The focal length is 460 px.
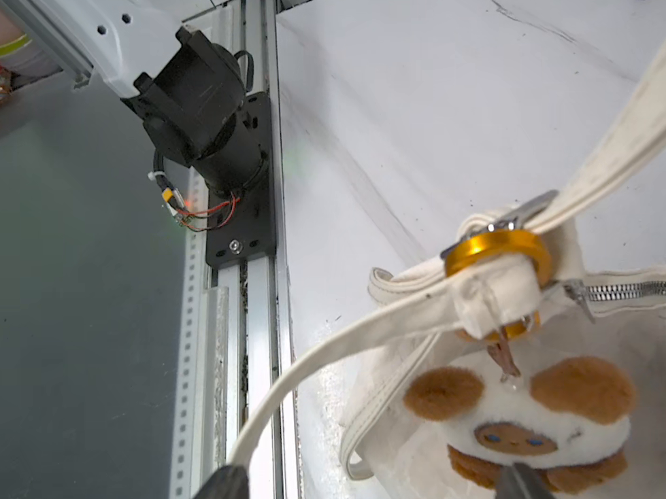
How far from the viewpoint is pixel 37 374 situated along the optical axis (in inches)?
18.62

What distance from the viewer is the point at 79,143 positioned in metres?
0.614

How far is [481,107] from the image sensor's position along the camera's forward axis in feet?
1.376

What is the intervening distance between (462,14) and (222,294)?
0.372 metres

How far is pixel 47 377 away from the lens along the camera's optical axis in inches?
18.41

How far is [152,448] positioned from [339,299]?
0.189 meters

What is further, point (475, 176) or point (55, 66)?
point (55, 66)

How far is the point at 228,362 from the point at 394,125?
258 millimetres

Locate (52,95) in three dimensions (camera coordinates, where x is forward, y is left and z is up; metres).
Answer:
(0.690, 0.403, 0.210)

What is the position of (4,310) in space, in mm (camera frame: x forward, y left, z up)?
(529, 351, -59)

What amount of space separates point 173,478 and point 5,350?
0.253 meters

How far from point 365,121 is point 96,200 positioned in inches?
12.86

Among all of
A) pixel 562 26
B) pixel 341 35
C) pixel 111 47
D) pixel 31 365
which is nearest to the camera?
pixel 111 47

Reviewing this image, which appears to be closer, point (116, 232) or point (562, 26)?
point (562, 26)

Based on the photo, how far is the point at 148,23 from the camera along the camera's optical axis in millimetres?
341

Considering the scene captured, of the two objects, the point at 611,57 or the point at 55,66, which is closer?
the point at 611,57

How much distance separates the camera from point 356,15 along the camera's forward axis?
0.539 meters

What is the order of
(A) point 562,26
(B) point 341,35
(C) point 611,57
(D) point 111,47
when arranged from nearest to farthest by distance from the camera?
(D) point 111,47
(C) point 611,57
(A) point 562,26
(B) point 341,35

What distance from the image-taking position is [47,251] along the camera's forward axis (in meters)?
0.546

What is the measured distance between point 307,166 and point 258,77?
6.14 inches

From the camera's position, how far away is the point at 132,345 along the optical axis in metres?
0.448

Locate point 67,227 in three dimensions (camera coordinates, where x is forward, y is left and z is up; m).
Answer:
(0.553, 0.302, 0.026)

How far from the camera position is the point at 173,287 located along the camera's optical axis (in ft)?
1.509
